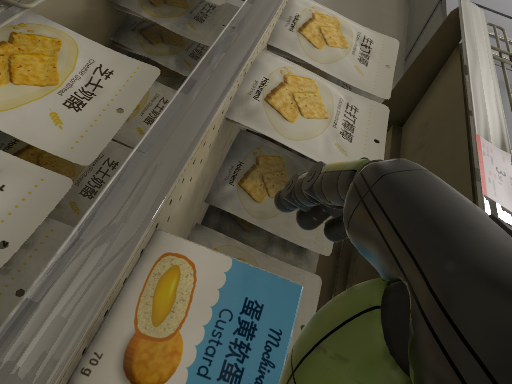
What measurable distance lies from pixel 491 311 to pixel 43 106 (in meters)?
0.322

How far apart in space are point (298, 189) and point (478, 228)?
107 millimetres

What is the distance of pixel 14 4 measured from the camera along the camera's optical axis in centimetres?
33.2

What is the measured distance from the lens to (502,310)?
0.235 ft

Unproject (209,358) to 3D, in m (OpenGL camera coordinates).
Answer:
(-0.024, -0.084, -0.211)

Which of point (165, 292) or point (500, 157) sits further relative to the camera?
point (500, 157)

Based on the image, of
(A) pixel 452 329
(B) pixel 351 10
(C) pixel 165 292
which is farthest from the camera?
(B) pixel 351 10

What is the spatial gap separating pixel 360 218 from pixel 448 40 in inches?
22.28

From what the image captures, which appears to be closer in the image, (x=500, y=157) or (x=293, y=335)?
(x=500, y=157)

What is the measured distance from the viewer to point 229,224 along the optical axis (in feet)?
1.583

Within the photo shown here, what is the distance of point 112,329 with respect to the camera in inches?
8.24

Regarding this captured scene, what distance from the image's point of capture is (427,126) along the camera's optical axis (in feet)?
1.904

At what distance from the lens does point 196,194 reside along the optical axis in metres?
0.361

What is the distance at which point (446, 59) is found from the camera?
60.4 cm

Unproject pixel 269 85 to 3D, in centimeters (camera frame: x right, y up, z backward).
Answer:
(1.2, 9.6, -37.6)

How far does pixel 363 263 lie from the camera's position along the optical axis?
629 millimetres

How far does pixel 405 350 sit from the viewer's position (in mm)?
89

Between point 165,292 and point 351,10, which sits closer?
point 165,292

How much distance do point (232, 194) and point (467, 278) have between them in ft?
1.208

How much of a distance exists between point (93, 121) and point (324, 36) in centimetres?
27.3

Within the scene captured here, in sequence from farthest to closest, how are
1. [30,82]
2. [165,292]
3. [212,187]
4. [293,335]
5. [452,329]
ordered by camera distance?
1. [212,187]
2. [293,335]
3. [30,82]
4. [165,292]
5. [452,329]

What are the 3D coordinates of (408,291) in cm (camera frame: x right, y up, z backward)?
(3.4, -2.2, -9.2)
